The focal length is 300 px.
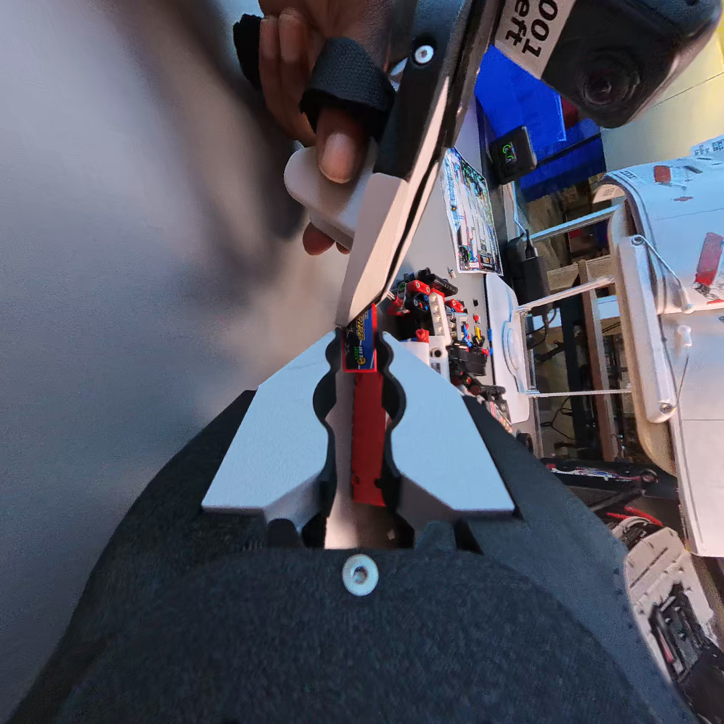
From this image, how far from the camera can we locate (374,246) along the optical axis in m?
0.12

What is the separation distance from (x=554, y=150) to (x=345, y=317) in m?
5.50

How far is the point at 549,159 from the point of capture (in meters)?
4.09

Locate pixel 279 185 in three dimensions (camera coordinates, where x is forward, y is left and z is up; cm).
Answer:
(17.6, 4.7, 10.2)

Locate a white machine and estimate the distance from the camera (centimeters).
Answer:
(666,274), 32.8 centimeters

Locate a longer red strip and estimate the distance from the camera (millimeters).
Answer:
(368, 431), 188 millimeters

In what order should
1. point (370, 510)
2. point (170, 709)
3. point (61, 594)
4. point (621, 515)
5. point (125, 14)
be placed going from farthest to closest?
point (621, 515), point (370, 510), point (125, 14), point (61, 594), point (170, 709)

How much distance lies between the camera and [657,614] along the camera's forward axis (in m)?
0.37

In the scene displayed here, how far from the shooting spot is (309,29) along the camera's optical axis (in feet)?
0.44

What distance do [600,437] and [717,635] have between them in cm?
129.6

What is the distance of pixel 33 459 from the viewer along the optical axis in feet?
0.30

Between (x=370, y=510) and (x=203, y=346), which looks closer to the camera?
(x=203, y=346)

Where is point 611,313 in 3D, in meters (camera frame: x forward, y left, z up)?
(3.103, -2.548, 0.491)

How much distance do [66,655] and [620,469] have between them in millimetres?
611

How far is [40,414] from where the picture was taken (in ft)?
0.31

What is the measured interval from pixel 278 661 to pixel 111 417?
0.336 ft

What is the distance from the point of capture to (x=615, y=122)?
14.4 centimetres

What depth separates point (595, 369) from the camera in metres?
1.45

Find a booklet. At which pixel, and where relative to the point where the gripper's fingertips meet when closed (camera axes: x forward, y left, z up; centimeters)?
(470, 219), offset (23.9, -14.0, 16.9)

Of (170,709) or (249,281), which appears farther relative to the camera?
(249,281)
